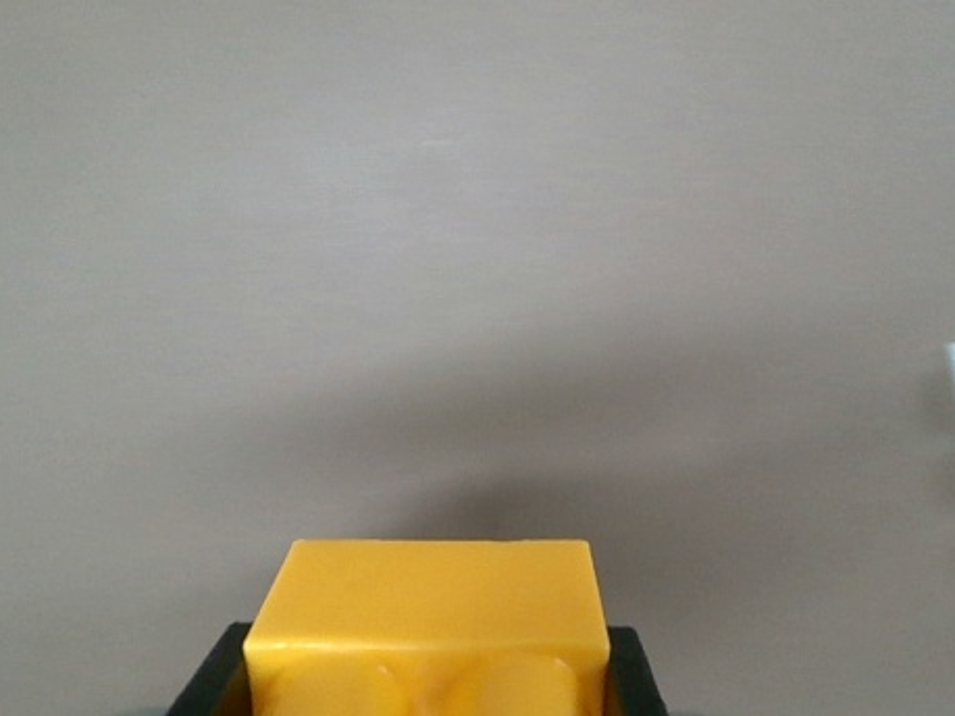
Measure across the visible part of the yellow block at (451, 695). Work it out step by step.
Physical span: about 6.0 cm
Endpoints: (254, 695), (602, 695)
Span in pixels = 602 - 254 = 348 px
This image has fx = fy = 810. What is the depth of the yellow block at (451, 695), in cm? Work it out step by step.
Depth = focal length * physical span / span in pixels = 810 * 6.0 / 348 = 14.0 cm
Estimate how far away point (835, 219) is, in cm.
29.1
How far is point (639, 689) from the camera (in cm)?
13.0
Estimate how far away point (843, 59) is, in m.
0.285
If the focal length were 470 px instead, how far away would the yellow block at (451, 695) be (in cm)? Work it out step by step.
Depth = focal length * physical span / span in pixels = 470 * 6.0 / 348 = 8.1 cm
